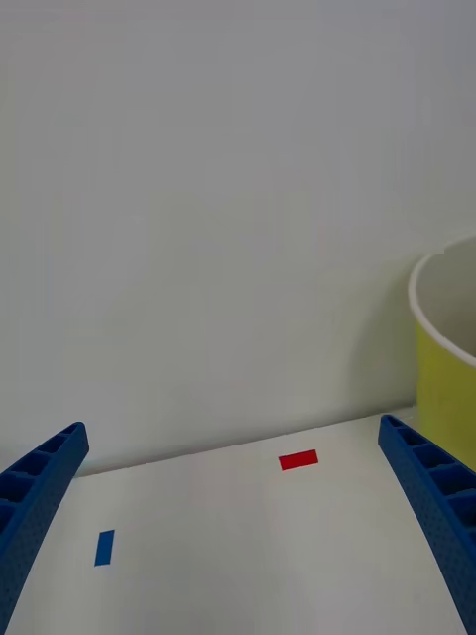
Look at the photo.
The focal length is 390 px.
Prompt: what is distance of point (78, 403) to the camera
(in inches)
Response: That's 17.7 inches.

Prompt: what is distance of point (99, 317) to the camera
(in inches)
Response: That's 14.9 inches.

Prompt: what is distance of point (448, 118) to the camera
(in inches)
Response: That's 11.6 inches.

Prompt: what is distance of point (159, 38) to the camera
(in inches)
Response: That's 9.8 inches.

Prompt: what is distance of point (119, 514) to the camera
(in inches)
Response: That's 18.7 inches.

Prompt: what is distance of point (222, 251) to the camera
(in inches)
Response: That's 13.6 inches.

